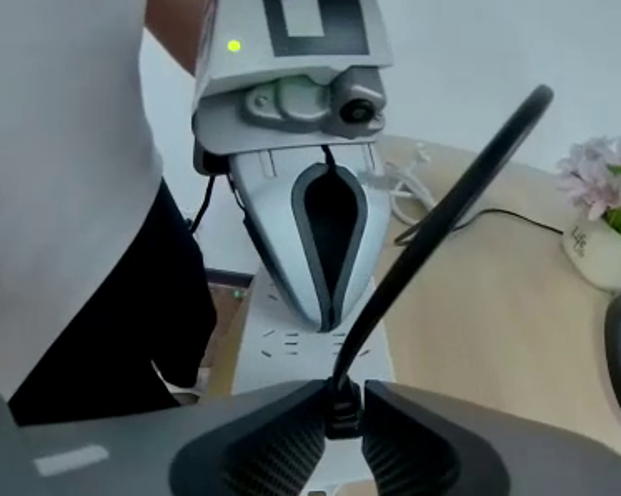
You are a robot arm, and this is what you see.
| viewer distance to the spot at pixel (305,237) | 5.2 inches |
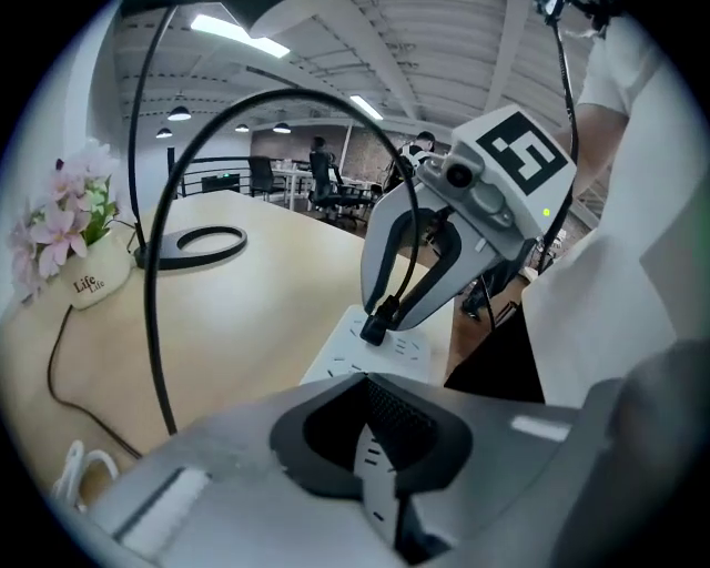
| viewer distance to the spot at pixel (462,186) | 3.8 inches |
